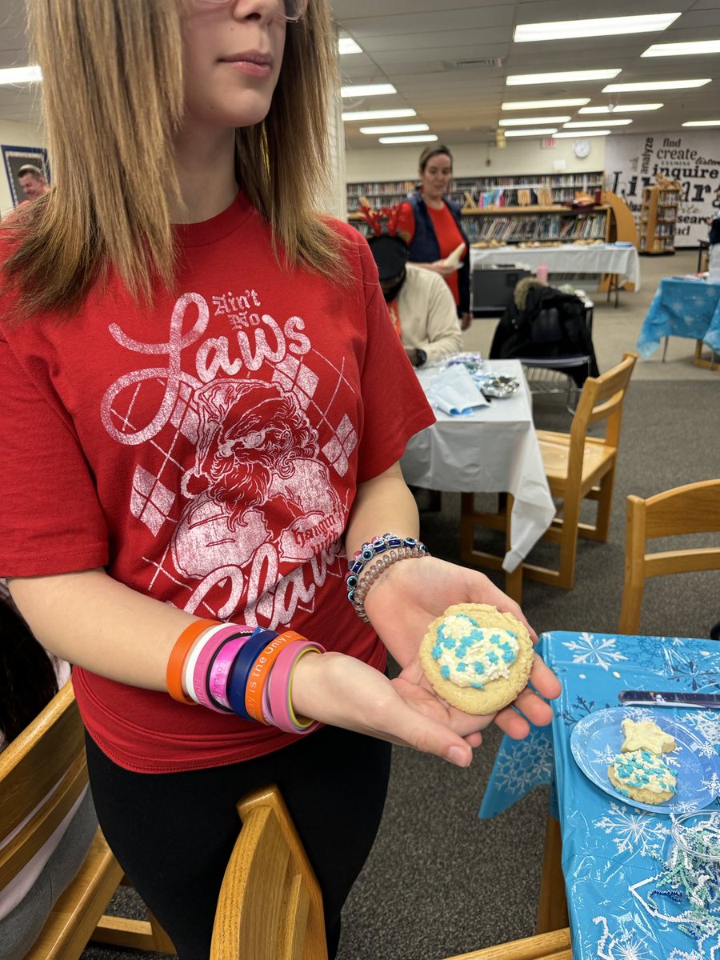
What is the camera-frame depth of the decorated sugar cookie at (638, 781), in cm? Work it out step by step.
Edge pixels: (608, 778), (676, 778)
Real size across the line of sight ≈ 8.1 cm
Apparent size = 676 − 608 = 68 px
Focal length ≈ 670 px
Depth = focal length × real size ÷ apparent size = 670 × 8.1 ÷ 68 = 79.8 cm
